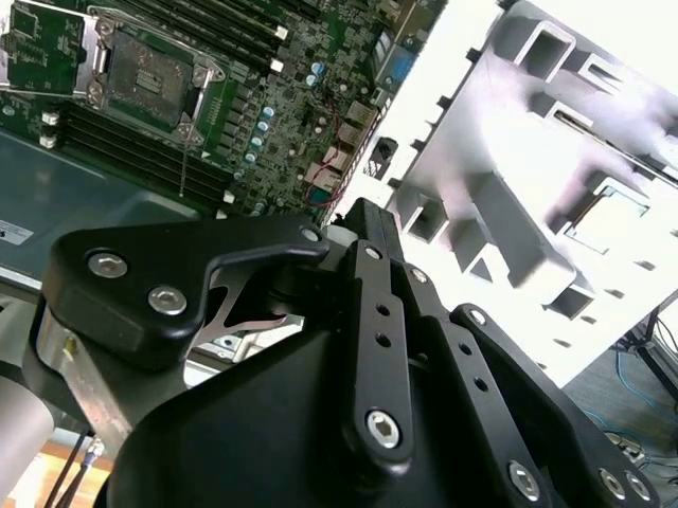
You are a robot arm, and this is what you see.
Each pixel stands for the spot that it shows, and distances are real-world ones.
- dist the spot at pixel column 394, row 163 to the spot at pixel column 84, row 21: 10.1 in
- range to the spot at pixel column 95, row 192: 13.2 in
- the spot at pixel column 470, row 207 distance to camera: 15.0 in
